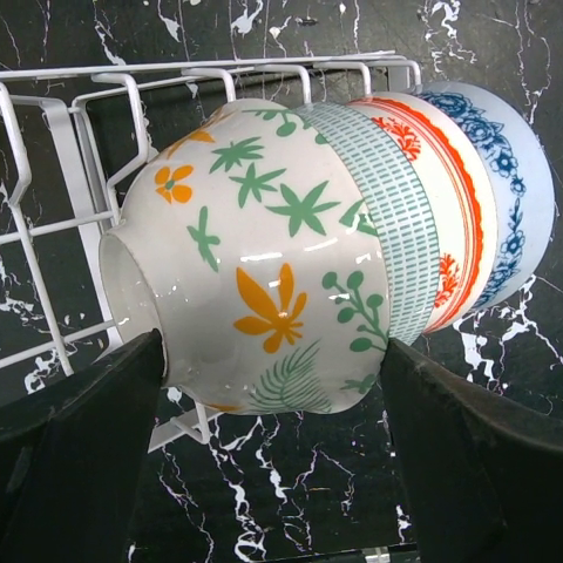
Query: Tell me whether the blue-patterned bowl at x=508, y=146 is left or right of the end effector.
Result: The answer is right.
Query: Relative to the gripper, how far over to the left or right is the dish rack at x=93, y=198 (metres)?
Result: Around 0.113 metres left.
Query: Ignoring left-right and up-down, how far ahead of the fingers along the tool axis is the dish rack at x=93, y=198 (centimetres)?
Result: Around 14.2 centimetres to go.
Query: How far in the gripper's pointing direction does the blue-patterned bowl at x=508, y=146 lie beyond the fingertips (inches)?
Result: Close to 3.1 inches.
